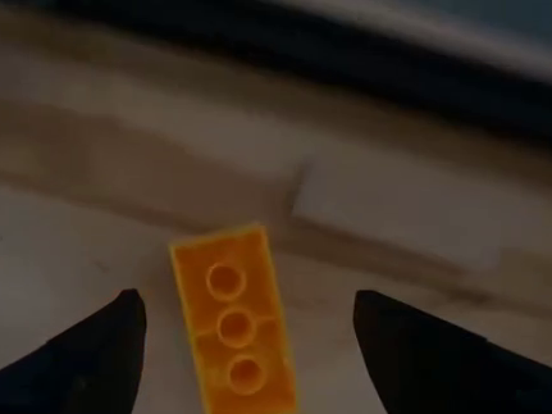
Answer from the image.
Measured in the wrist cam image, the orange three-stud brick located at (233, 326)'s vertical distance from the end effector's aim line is 0.9 inches down.
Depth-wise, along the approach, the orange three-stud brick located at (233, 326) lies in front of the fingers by 1.0 inches.
